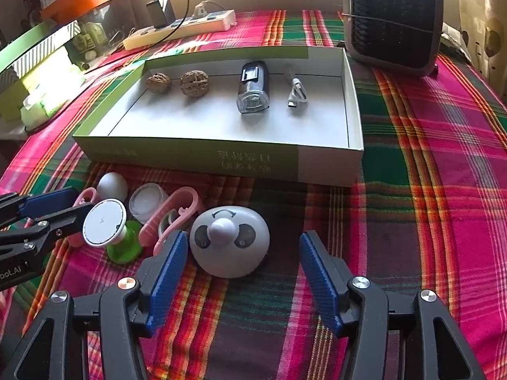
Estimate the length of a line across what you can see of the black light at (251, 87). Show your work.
Physical size ≈ 2.7 cm
Edge pixels: (239, 87), (269, 87)
Size in the image = 269 - 239 = 30 px
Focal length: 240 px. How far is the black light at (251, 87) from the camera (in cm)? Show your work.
Depth = focal length * physical size / size in the image = 240 * 2.7 / 30 = 21.6 cm
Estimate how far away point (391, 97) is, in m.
0.201
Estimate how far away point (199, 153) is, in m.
0.160
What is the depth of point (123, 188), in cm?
17.1
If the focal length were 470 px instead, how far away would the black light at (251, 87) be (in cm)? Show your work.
Depth = focal length * physical size / size in the image = 470 * 2.7 / 30 = 42.3 cm
